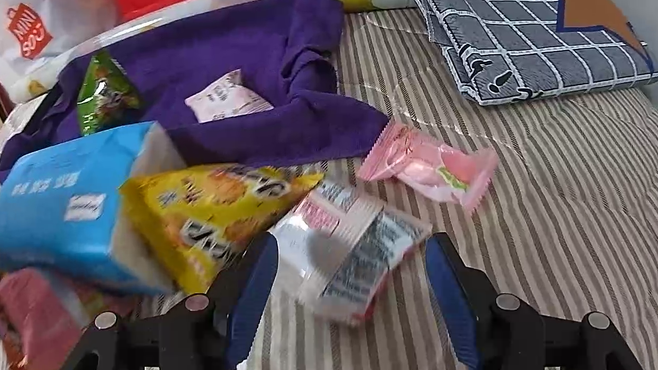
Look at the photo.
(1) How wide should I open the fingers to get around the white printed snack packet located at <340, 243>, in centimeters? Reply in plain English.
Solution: Side to side, the width of the white printed snack packet located at <340, 243> is about 5.4 cm.
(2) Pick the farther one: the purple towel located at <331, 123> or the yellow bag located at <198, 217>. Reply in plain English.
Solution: Between the purple towel located at <331, 123> and the yellow bag located at <198, 217>, the object deeper in the scene is the purple towel.
